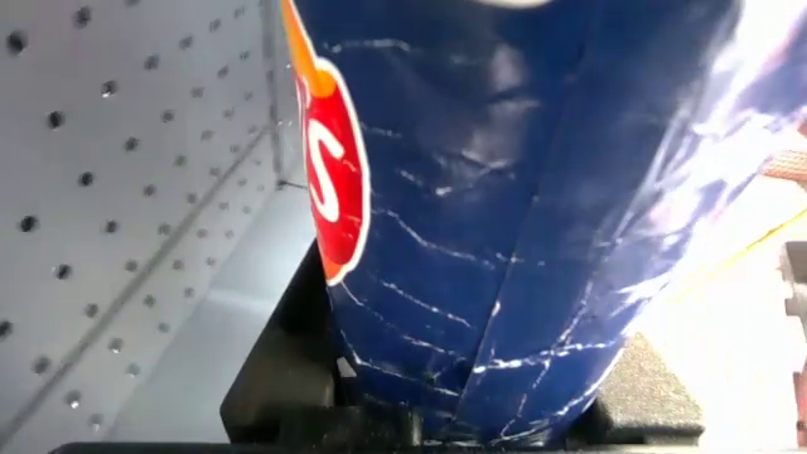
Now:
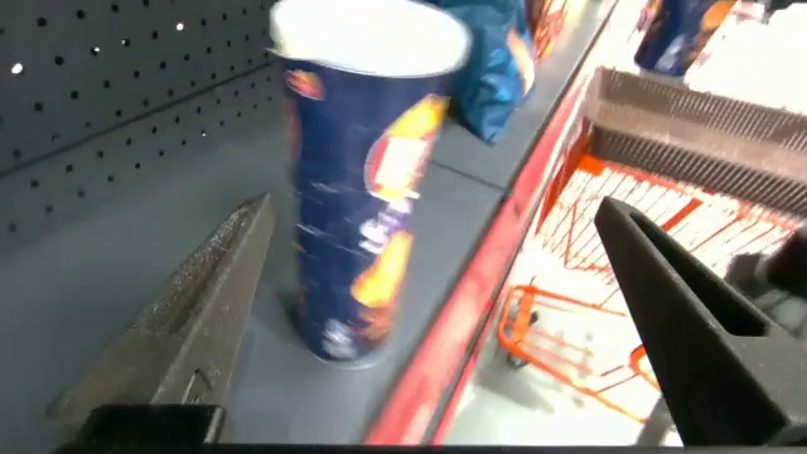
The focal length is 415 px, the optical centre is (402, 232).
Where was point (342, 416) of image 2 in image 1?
out of view
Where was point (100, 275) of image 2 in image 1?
out of view
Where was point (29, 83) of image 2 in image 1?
out of view
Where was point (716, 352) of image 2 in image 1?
on the gripper
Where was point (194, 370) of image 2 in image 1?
on the gripper
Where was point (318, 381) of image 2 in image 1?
out of view
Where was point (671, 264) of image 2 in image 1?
on the gripper
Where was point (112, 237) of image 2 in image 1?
out of view
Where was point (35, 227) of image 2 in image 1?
out of view
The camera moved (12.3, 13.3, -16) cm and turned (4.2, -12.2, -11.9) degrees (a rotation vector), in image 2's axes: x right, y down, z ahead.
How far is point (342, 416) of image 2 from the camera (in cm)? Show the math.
Same point in image 1: out of view, so can't triangulate
Depth: about 24.2 cm
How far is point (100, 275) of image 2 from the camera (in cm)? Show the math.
Same point in image 1: out of view, so can't triangulate
Depth: about 27.5 cm
